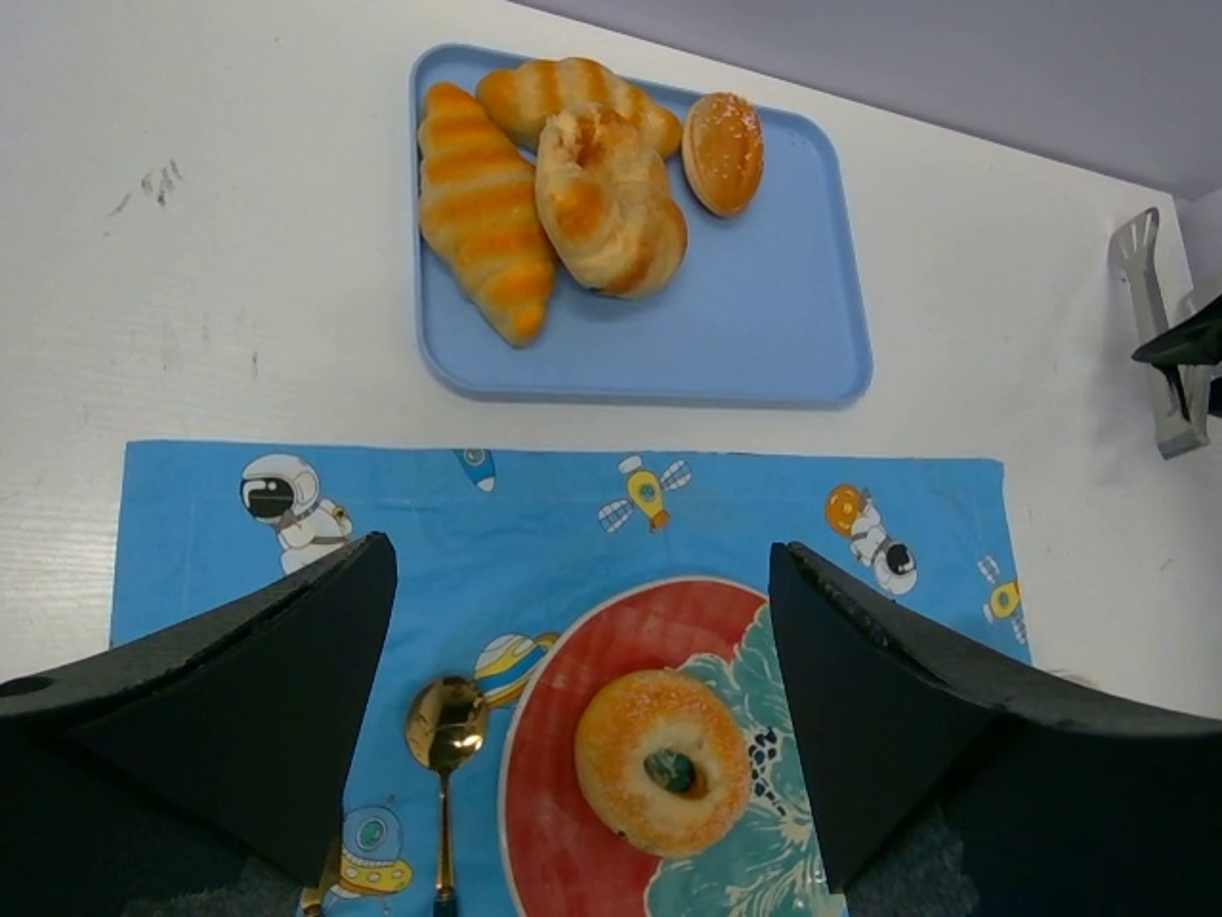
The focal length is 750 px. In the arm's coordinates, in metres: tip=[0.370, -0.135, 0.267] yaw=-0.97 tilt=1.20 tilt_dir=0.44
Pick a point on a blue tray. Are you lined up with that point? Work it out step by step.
Blue tray: pixel (757, 323)
Where the gripper would land if lowered straight down: (413, 630)
Offset right in the picture ≈ 0.207 m
Offset up in the picture ≈ 0.206 m
Picture right, in the arm's axes = (cos(yaw), sin(yaw)) = (cos(-0.97), sin(-0.97)) = (0.565, -0.825)
Picture up, in the arm's axes = (-sin(yaw), cos(yaw)) = (0.825, 0.565)
Move = offset right × picture right + offset up × picture up = 0.207 × (0.565, -0.825) + 0.206 × (0.825, 0.565) = (0.287, -0.054) m
Goal = tip + move = (0.370, -0.135) + (0.287, -0.054) = (0.657, -0.189) m
Distance to move = √(0.287² + (-0.054)²) = 0.292 m
Lined up (within 0.02 m)? 0.292 ≥ 0.02, so no
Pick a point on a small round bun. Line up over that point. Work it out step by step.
Small round bun: pixel (722, 134)
Where the gripper would land if lowered straight down: (413, 630)
Offset right in the picture ≈ 0.160 m
Offset up in the picture ≈ 0.310 m
Picture right, in the arm's axes = (cos(yaw), sin(yaw)) = (cos(-0.97), sin(-0.97)) = (0.565, -0.825)
Picture up, in the arm's axes = (-sin(yaw), cos(yaw)) = (0.825, 0.565)
Move = offset right × picture right + offset up × picture up = 0.160 × (0.565, -0.825) + 0.310 × (0.825, 0.565) = (0.346, 0.043) m
Goal = tip + move = (0.370, -0.135) + (0.346, 0.043) = (0.716, -0.092) m
Distance to move = √(0.346² + 0.043²) = 0.349 m
Lined up already (within 0.02 m)? 0.349 ≥ 0.02, so no
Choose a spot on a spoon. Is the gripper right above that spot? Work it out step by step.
Spoon: pixel (447, 717)
Where the gripper would land if lowered straight down: (413, 630)
Offset right in the picture ≈ 0.018 m
Offset up in the picture ≈ -0.041 m
Picture right, in the arm's axes = (cos(yaw), sin(yaw)) = (cos(-0.97), sin(-0.97)) = (0.565, -0.825)
Picture up, in the arm's axes = (-sin(yaw), cos(yaw)) = (0.825, 0.565)
Move = offset right × picture right + offset up × picture up = 0.018 × (0.565, -0.825) + (-0.041) × (0.825, 0.565) = (-0.024, -0.038) m
Goal = tip + move = (0.370, -0.135) + (-0.024, -0.038) = (0.346, -0.173) m
Distance to move = √((-0.024)² + (-0.038)²) = 0.045 m
Lined up (within 0.02 m)? 0.045 ≥ 0.02, so no
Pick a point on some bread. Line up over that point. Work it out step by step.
Bread: pixel (482, 224)
Where the gripper would land if lowered straight down: (413, 630)
Offset right in the picture ≈ 0.012 m
Offset up in the picture ≈ 0.207 m
Picture right, in the arm's axes = (cos(yaw), sin(yaw)) = (cos(-0.97), sin(-0.97)) = (0.565, -0.825)
Picture up, in the arm's axes = (-sin(yaw), cos(yaw)) = (0.825, 0.565)
Move = offset right × picture right + offset up × picture up = 0.012 × (0.565, -0.825) + 0.207 × (0.825, 0.565) = (0.178, 0.107) m
Goal = tip + move = (0.370, -0.135) + (0.178, 0.107) = (0.548, -0.028) m
Distance to move = √(0.178² + 0.107²) = 0.208 m
Lined up already (within 0.02 m)? 0.208 ≥ 0.02, so no
